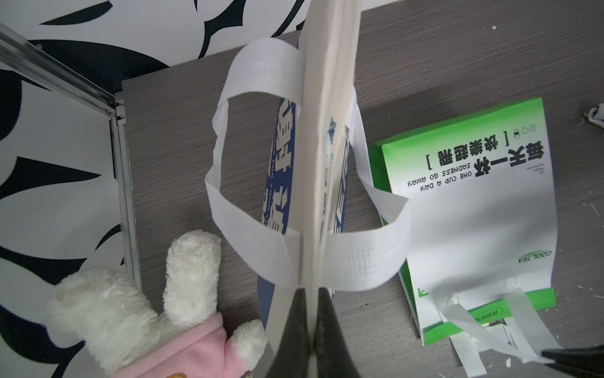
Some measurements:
real distance the spot at pixel 138,360 to the spot at pixel 336,11 (millimeters)	349
range the spot at pixel 455,168 to the spot at pixel 212,270 (millimeters)	325
estimated depth of the spot at pixel 64,350 (millimeters)	279
d(the spot at pixel 403,302, the spot at pixel 476,42) (millimeters)	443
closest between the spot at pixel 476,42 and the spot at pixel 212,270	spot at pixel 212,270
depth reading for the spot at pixel 336,11 (millimeters)	82
camera depth of the spot at pixel 403,302 (millimeters)	314
camera-to-spot at pixel 138,360 distance (millimeters)	232
